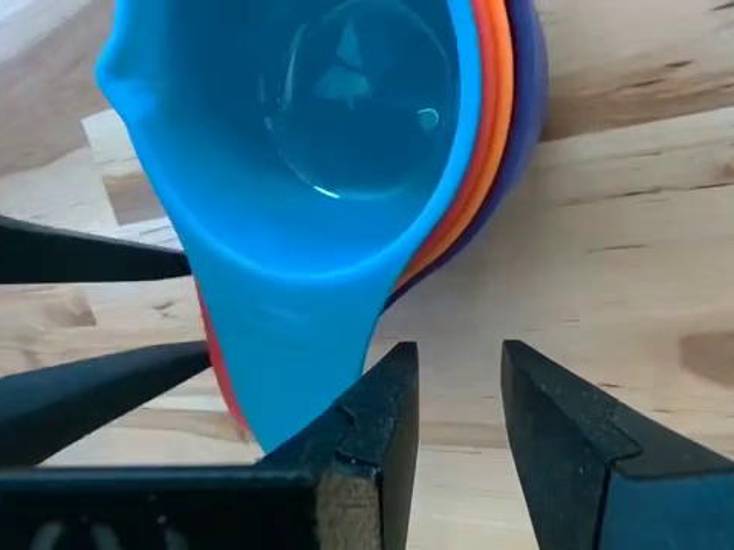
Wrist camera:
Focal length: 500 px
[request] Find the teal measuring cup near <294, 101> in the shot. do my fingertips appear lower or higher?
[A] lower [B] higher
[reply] A
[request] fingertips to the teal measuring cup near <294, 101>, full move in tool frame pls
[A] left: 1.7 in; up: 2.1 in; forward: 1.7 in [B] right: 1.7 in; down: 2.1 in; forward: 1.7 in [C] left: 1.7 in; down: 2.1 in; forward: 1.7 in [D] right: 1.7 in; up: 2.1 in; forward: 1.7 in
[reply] A
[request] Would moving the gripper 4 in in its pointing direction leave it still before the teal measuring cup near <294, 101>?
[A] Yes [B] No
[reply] B
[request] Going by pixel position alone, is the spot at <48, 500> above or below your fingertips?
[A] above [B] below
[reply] B
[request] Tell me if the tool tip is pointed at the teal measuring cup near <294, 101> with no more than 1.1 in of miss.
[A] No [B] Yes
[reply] A
